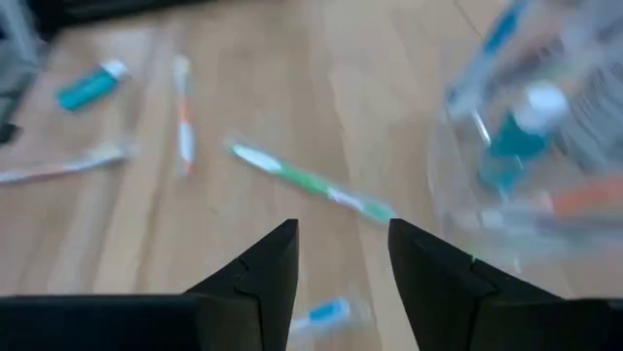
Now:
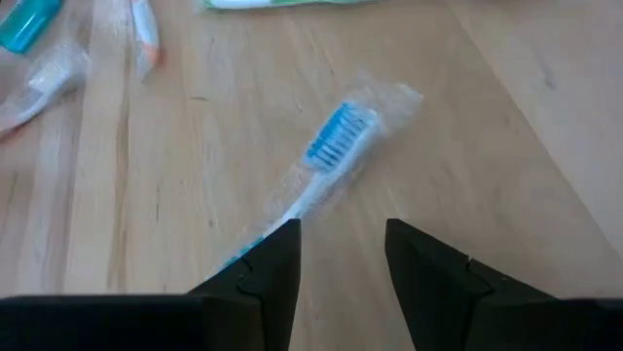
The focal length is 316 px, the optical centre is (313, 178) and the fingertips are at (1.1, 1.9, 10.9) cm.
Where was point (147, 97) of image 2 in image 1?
[175, 199]
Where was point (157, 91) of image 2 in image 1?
[185, 194]
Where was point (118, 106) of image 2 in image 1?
[154, 193]
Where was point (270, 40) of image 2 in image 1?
[264, 191]
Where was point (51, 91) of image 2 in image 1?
[99, 160]
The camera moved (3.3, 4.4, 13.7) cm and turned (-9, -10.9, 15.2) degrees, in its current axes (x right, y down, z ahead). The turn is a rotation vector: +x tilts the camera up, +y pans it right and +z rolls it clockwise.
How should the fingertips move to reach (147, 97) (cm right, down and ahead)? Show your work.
In image 1: (175, 199)
Lens distortion: small
With the camera's turn undone = (175, 199) rotated by (9, 10.9, -15.2) degrees = (245, 176)
Parallax in x = 245 - 147 = 98 px
Pixels from centre = 245 - 313 = -68 px
Depth = (focal length * move right - pixels from centre * move ahead) / parallax = (316 * 3.3 - (-68) * 13.7) / 98 = (1042.8 - (-931.6)) / 98 = 1974.4 / 98 = 20.1 cm
Right of the camera = (x - centre x) * depth / focal length = (147 - 313) * 20.1 / 316 = -10.6 cm
Down from the camera = (y - centre y) * depth / focal length = (97 - 178) * 20.1 / 316 = -5.2 cm
From the fingertips = (right, down, depth) - fingertips = (-10.6, -5.2, 20.1) - (1.1, 1.9, 10.9) = (-11.7, -7.1, 9.2) cm
Between the fingers? no
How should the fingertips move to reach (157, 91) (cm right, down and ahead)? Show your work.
In image 1: (185, 194)
Lens distortion: small
With the camera's turn undone = (185, 194) rotated by (9, 10.9, -15.2) degrees = (252, 169)
Parallax in x = 252 - 157 = 95 px
Pixels from centre = 252 - 313 = -61 px
Depth = (focal length * move right - pixels from centre * move ahead) / parallax = (316 * 3.3 - (-61) * 13.7) / 95 = (1042.8 - (-835.7)) / 95 = 1878.5 / 95 = 19.8 cm
Right of the camera = (x - centre x) * depth / focal length = (157 - 313) * 19.8 / 316 = -9.8 cm
Down from the camera = (y - centre y) * depth / focal length = (91 - 178) * 19.8 / 316 = -5.5 cm
From the fingertips = (right, down, depth) - fingertips = (-9.8, -5.5, 19.8) - (1.1, 1.9, 10.9) = (-10.9, -7.4, 8.9) cm
Between the fingers? no
